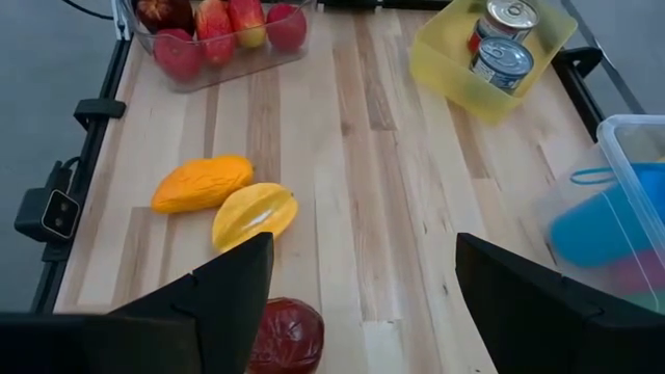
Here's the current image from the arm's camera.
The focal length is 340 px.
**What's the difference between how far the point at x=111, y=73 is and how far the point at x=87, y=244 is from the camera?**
Looks like 119 mm.

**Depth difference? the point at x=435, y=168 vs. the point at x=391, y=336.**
111 mm.

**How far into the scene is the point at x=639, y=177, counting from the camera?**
I'd estimate 332 mm.

